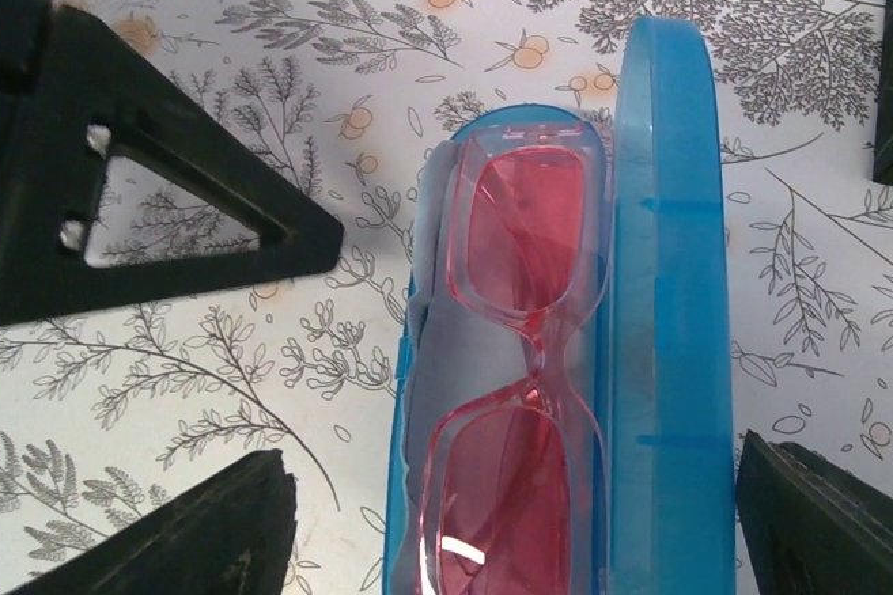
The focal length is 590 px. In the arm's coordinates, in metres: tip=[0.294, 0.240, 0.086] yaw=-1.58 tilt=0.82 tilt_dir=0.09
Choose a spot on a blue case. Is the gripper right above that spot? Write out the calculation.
Blue case: at (666, 61)
Where the gripper would land: (540, 485)
Offset right in the image: about 0.030 m
Offset up in the image: about 0.083 m
Image right, in the arm's axes = (cos(yaw), sin(yaw)) = (cos(-1.58), sin(-1.58)) = (-0.009, -1.000)
Image up, in the arm's axes = (-sin(yaw), cos(yaw)) = (1.000, -0.009)
Move = offset right * image right + offset up * image up = 0.030 * (-0.009, -1.000) + 0.083 * (1.000, -0.009) = (0.083, -0.031) m
Goal = tip + move = (0.294, 0.240) + (0.083, -0.031) = (0.377, 0.209) m
Distance to move = sqrt(0.083^2 + (-0.031)^2) = 0.089 m
Lined up (within 0.02 m)? 0.089 >= 0.02, so no
